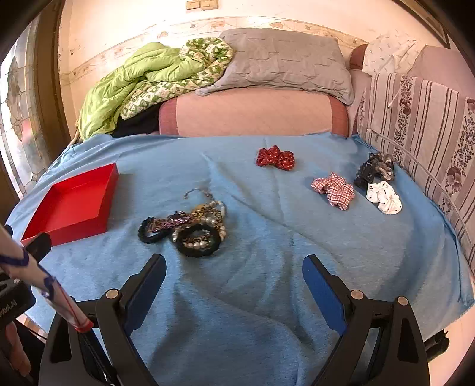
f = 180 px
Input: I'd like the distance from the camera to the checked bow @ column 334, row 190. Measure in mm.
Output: The camera is 290 mm from the checked bow @ column 334, row 190.
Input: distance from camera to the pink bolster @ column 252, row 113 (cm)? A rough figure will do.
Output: About 62 cm from the camera.
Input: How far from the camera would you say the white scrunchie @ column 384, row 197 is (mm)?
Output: Around 261 mm.
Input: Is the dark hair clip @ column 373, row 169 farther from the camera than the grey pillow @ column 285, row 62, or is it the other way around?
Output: Probably the grey pillow.
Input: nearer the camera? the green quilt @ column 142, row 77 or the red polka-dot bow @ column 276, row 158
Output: The red polka-dot bow is closest.
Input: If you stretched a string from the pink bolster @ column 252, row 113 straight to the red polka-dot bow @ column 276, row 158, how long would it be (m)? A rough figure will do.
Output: Straight line: 0.33 m.
